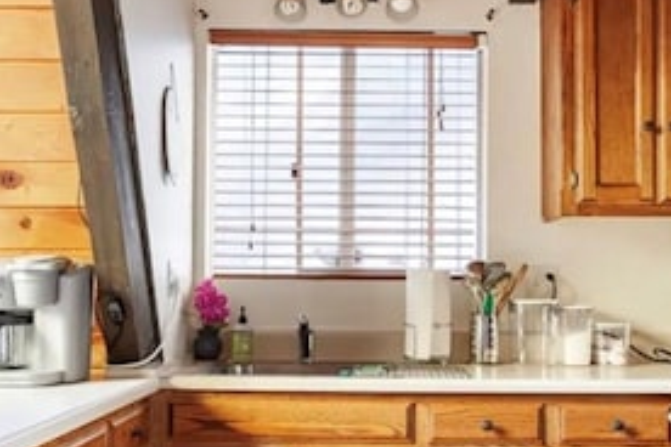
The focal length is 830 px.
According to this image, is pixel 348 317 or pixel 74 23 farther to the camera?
pixel 348 317

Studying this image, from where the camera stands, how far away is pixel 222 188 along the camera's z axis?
3120mm

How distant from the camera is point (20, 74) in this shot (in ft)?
6.89

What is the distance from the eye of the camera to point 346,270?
3074mm

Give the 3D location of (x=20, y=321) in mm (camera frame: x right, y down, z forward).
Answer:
(-763, 242, 2023)

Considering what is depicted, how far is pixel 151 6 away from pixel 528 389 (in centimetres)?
154

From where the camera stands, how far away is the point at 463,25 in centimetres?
312

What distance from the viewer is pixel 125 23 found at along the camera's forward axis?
2157mm

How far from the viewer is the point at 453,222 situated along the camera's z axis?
3.11m

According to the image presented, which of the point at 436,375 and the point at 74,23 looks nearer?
the point at 74,23

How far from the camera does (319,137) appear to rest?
124 inches

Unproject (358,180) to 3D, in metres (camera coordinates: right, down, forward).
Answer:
(0.09, -0.15, 3.13)

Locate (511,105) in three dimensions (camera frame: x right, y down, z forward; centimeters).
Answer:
(64, -42, 309)

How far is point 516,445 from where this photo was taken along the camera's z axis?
89.9 inches

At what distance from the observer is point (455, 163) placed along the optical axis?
10.3ft

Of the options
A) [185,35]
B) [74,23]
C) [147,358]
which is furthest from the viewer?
[185,35]

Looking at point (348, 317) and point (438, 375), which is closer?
point (438, 375)

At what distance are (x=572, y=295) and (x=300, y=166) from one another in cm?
110

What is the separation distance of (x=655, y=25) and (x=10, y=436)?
237 cm

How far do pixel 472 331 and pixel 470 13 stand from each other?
45.7 inches

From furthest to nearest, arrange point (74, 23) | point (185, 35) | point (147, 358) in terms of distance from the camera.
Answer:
point (185, 35) > point (147, 358) > point (74, 23)

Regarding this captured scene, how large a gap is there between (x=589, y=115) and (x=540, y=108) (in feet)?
0.97

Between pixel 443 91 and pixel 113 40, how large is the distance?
56.3 inches
